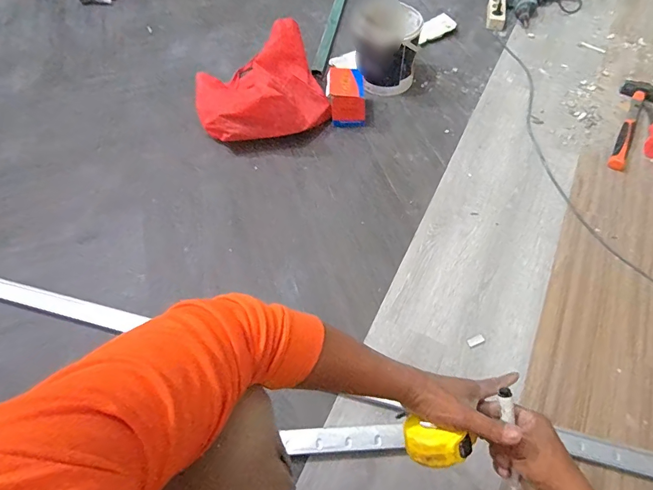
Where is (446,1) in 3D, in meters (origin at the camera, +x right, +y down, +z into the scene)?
(0.453, -0.916, 1.428)

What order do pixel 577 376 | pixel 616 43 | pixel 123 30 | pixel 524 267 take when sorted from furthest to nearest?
pixel 123 30 → pixel 616 43 → pixel 524 267 → pixel 577 376

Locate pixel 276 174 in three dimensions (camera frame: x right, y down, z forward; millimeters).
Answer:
(-125, -185, 1051)

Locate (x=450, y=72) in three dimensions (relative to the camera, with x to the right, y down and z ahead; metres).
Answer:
(0.390, -0.540, 1.200)

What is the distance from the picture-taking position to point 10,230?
1.02 m

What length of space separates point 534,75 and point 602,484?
1.07 metres

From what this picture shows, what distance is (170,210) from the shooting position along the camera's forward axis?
39.99 inches

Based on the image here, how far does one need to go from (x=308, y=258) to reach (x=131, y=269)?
39.7 cm

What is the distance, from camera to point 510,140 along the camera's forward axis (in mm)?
1033

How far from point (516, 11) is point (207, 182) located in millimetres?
1157

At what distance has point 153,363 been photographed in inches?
12.31

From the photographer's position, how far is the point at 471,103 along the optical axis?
44.29 inches

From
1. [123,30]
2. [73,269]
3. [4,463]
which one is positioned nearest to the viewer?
[4,463]

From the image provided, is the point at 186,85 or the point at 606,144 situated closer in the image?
the point at 606,144

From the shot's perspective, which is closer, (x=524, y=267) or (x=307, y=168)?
(x=524, y=267)

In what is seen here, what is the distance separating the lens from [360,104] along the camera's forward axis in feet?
3.54

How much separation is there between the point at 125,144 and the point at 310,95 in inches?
21.57

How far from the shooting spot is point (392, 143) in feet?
3.52

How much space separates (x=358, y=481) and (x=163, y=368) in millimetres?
516

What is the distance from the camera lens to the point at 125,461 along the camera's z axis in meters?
0.24

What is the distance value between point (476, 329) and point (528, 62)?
2.981 ft

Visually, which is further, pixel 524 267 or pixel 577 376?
pixel 524 267

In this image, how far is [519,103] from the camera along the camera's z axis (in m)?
1.10
